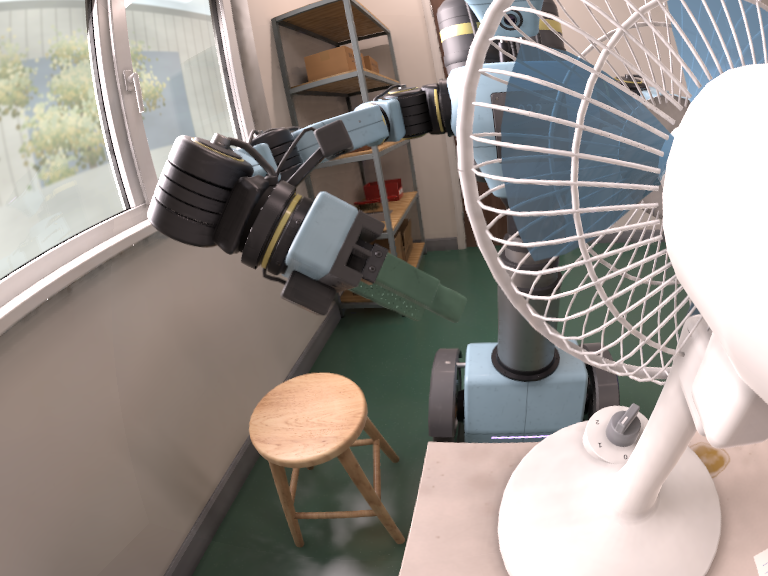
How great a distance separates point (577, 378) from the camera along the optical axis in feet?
2.615

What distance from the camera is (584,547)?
0.170 meters

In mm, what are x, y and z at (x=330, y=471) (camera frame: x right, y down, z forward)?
(-186, 638, 1084)

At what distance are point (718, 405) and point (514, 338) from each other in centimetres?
75.2

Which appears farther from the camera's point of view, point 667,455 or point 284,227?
point 284,227

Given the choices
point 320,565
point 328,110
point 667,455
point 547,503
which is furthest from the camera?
point 328,110

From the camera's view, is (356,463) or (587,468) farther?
(356,463)

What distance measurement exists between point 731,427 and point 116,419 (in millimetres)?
1018

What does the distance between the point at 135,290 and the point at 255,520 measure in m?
0.814

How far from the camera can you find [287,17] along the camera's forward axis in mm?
1258

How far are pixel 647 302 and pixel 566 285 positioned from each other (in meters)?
0.511

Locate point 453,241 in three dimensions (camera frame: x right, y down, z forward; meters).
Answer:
(0.532, -0.356, 2.606)

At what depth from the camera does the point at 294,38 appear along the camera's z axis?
1.502 meters

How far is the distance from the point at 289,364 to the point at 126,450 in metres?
0.863

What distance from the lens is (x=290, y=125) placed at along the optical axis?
1.522 m

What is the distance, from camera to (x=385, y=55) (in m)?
2.051

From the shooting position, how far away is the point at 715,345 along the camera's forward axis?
0.091m

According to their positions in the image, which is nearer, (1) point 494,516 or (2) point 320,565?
(1) point 494,516

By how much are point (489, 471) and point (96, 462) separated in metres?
0.871

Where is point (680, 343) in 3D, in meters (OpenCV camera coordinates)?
(0.150, 0.028, 0.130)

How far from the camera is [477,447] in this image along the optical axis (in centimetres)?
31.1

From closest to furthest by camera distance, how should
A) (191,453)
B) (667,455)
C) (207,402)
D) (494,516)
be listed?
(667,455) → (494,516) → (191,453) → (207,402)

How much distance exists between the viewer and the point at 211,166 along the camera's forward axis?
0.663 ft
